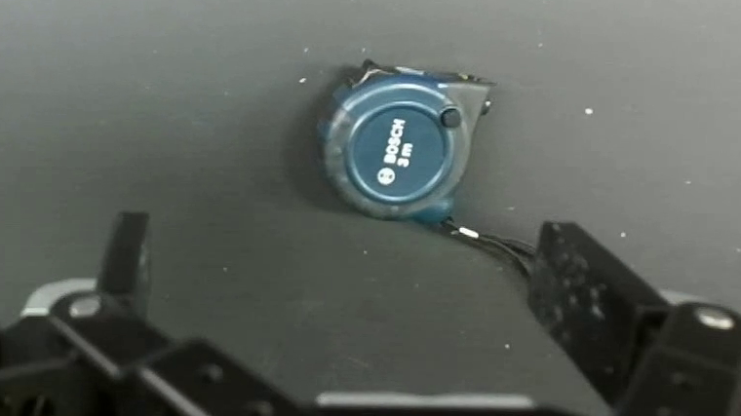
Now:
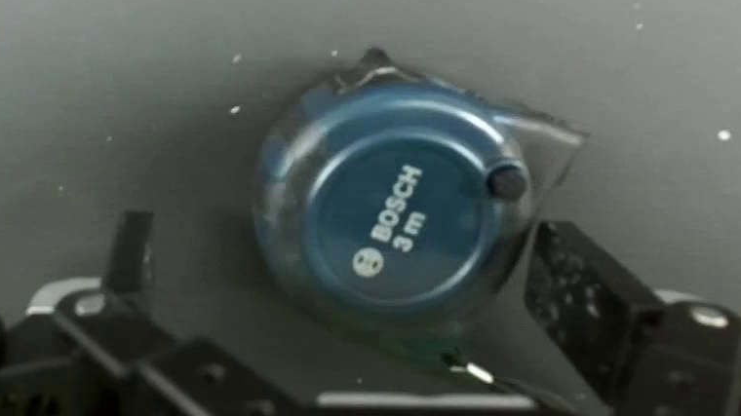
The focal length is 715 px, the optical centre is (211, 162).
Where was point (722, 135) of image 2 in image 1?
[587, 111]
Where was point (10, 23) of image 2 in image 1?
[174, 22]
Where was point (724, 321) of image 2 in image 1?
on the gripper
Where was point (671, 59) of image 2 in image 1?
[559, 65]
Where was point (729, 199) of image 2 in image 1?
[592, 150]
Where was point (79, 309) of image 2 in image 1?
on the gripper
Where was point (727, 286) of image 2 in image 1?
[590, 204]
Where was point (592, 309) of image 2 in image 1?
on the gripper
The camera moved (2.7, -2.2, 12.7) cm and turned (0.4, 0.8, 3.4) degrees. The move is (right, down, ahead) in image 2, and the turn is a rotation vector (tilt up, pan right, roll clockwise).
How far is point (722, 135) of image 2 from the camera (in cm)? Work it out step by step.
Match in image 1: (587, 111)
Lens distortion: small
With the camera's turn undone = (587, 111) rotated by (-0.4, -0.8, -3.4) degrees = (571, 95)
Disparity in x = 571 − 722 = -151 px
Pixels from centre = 571 − 211 = 360 px
Depth = (focal length × move right − pixels from centre × move ahead) ÷ disparity = (715 × 2.7 − 360 × 12.7) ÷ (-151) = (1930.5 − 4572) ÷ (-151) = -2641.5 ÷ (-151) = 17.5 cm
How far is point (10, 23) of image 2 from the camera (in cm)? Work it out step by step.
Match in image 1: (174, 22)
Lens distortion: small
With the camera's turn undone = (174, 22) rotated by (-0.4, -0.8, -3.4) degrees = (156, 30)
Disparity in x = 156 − 10 = 146 px
Pixels from centre = 156 − 211 = -55 px
Depth = (focal length × move right − pixels from centre × move ahead) ÷ disparity = (715 × 2.7 − (-55) × 12.7) ÷ 146 = (1930.5 − (-698.5)) ÷ 146 = 2629 ÷ 146 = 18.0 cm
